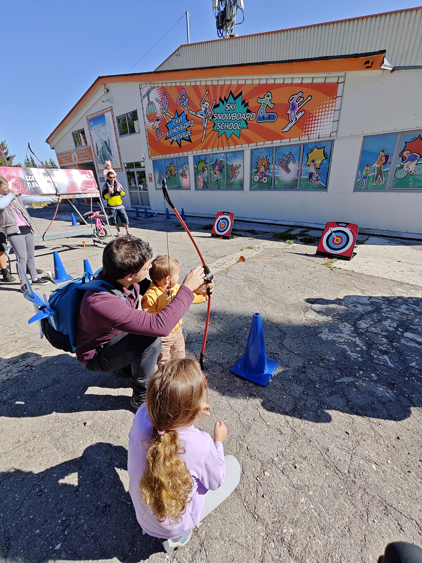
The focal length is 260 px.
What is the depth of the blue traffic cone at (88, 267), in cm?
463.7
